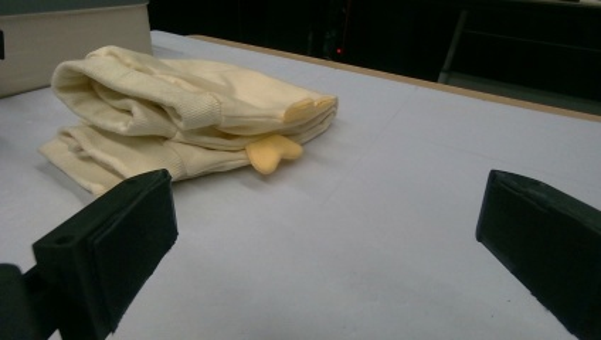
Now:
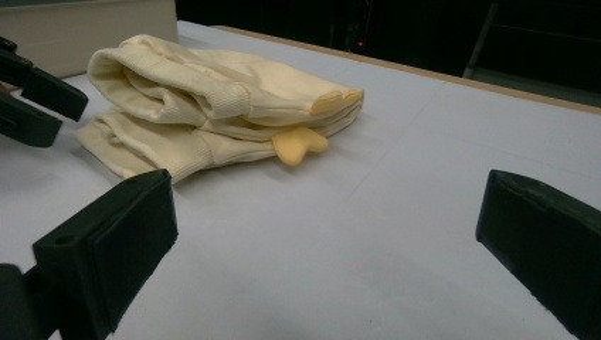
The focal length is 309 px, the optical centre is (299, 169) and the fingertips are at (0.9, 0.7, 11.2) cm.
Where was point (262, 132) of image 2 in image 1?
[236, 141]
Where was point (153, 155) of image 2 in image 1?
[123, 168]
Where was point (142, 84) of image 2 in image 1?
[110, 96]
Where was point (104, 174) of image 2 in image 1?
[72, 190]
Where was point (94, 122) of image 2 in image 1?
[60, 136]
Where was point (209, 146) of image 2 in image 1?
[180, 157]
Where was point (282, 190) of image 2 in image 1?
[258, 199]
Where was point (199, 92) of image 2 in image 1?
[168, 103]
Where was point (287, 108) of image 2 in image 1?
[259, 117]
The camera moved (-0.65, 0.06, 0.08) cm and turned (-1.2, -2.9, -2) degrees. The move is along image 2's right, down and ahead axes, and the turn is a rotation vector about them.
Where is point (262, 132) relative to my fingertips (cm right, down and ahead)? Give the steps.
In image 1: (236, 141)
Lens distortion: small
Without the rotation = (236, 141) rotated by (1.2, 2.9, 2) degrees = (253, 133)
Parallax in x = 253 - 262 = -9 px, too small to triangulate
Depth ≈ 21.3 cm
Right of the camera = (x - centre x) · depth / focal length = (262 - 299) · 21.3 / 309 = -2.6 cm
Down from the camera = (y - centre y) · depth / focal length = (132 - 169) · 21.3 / 309 = -2.6 cm
Offset = (right, down, depth) - fingertips = (-2.6, -2.6, 21.3) - (0.9, 0.7, 11.2) = (-3.5, -3.3, 10.1) cm
Between the fingers? no
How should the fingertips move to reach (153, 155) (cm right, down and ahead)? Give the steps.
In image 1: (123, 168)
Lens distortion: small
Without the rotation = (123, 168) rotated by (1.2, 2.9, 2) degrees = (143, 156)
Parallax in x = 143 - 153 = -10 px
Pixels from centre = 143 - 299 = -156 px
Depth = (focal length · move right - pixels from centre · move ahead) / parallax = (309 · (-0.65) - (-156) · 0.08) / (-10) = (-200.85 - (-12.48)) / (-10) = -188.37 / (-10) = 18.8 cm
Right of the camera = (x - centre x) · depth / focal length = (153 - 299) · 18.8 / 309 = -8.9 cm
Down from the camera = (y - centre y) · depth / focal length = (155 - 169) · 18.8 / 309 = -0.9 cm
Offset = (right, down, depth) - fingertips = (-8.9, -0.9, 18.8) - (0.9, 0.7, 11.2) = (-9.8, -1.6, 7.6) cm
Between the fingers? no
